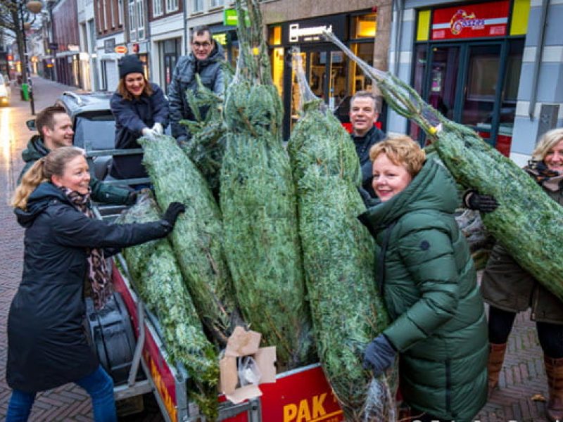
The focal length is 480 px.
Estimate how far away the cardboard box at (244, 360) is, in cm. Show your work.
Opposite edges: (240, 326), (240, 403)
Physical size ≈ 30.2 cm
Size in pixels = 403 − 326 = 77 px
Distance from the camera = focal length × physical size ÷ size in pixels = 480 × 30.2 ÷ 77 = 188.3 cm
